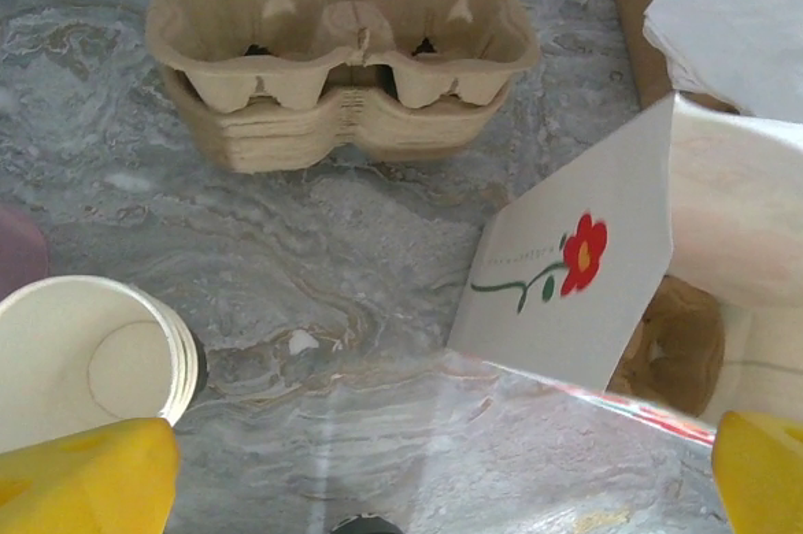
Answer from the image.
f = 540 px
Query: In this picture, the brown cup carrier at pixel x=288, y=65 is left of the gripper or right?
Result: For the brown cup carrier at pixel x=288, y=65, it's left.
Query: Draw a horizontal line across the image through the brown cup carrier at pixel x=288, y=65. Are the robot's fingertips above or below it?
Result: In the image, the robot's fingertips are below the brown cup carrier at pixel x=288, y=65.
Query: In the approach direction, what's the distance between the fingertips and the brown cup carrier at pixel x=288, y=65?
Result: I'd say 208 millimetres.
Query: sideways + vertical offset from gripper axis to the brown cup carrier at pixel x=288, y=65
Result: The sideways and vertical offset from the gripper's axis to the brown cup carrier at pixel x=288, y=65 is 76 millimetres to the left and 37 millimetres up.
